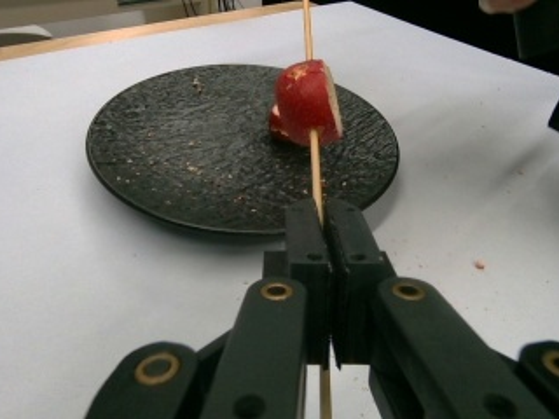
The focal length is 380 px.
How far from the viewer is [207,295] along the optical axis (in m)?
0.189

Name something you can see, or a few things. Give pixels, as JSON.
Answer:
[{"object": "wooden skewer", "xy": [315, 166]}]

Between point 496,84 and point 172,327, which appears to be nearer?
point 172,327

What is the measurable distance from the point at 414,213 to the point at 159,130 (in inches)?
7.33

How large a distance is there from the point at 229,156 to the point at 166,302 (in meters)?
0.115

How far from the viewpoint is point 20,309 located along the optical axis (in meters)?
0.175

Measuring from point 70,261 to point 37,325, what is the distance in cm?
3.7

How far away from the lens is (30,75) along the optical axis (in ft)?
1.114

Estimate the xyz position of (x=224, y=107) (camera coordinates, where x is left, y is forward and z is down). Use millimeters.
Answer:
(45, 307, -83)

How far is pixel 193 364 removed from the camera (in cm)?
5.7

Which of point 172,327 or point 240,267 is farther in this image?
point 240,267

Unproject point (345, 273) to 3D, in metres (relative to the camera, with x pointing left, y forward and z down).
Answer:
(-0.013, 0.078, 0.013)

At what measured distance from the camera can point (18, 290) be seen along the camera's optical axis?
182mm

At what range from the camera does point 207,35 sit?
447 millimetres

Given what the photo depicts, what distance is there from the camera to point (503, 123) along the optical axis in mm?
351

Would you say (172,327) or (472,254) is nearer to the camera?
(172,327)

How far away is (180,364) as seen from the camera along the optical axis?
0.188 feet

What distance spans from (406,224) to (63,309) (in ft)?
0.644
